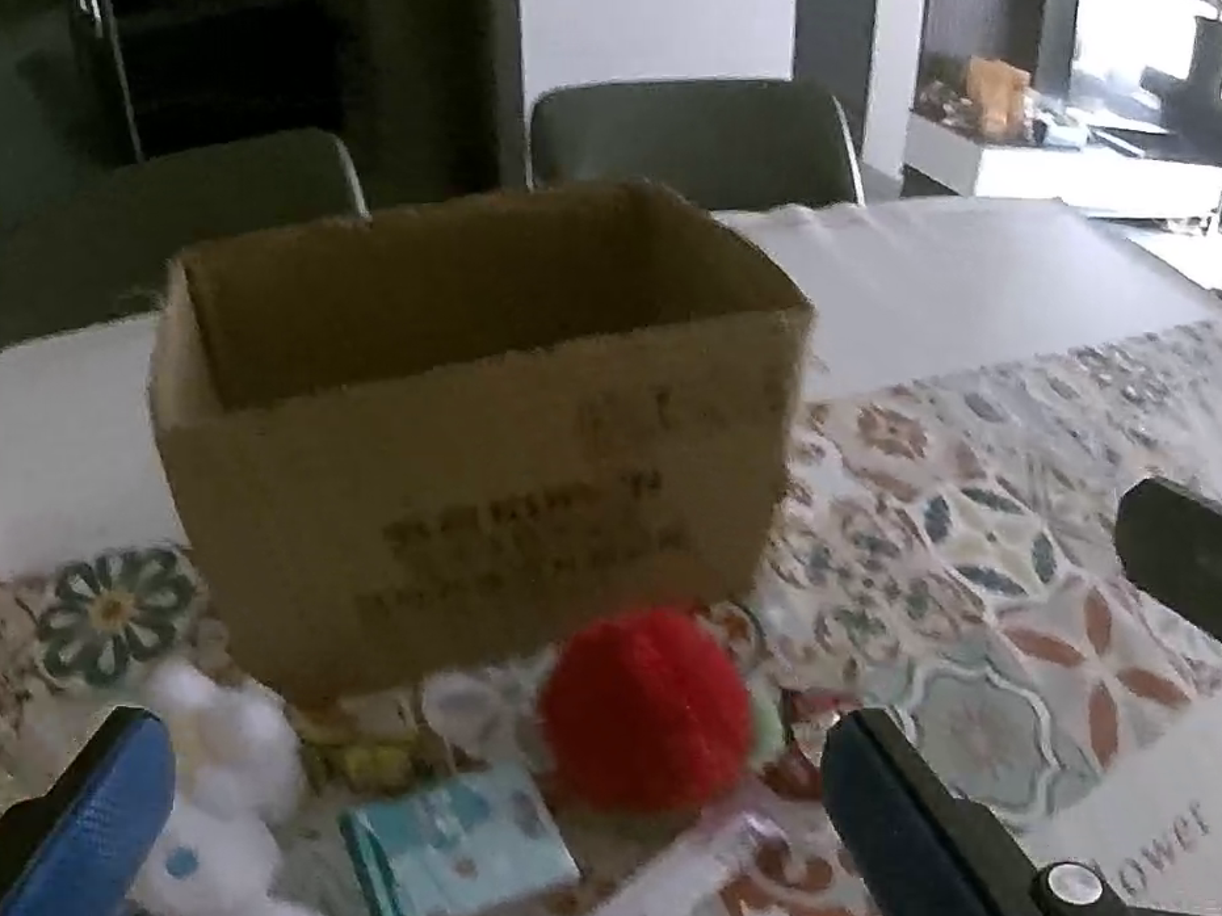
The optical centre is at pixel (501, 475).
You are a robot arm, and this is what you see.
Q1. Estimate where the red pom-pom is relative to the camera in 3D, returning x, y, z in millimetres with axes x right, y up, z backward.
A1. (48, -69, -247)

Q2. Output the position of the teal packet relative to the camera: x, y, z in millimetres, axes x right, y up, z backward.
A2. (-12, -121, -256)

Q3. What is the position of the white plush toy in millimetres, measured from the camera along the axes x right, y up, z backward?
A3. (-90, -116, -246)

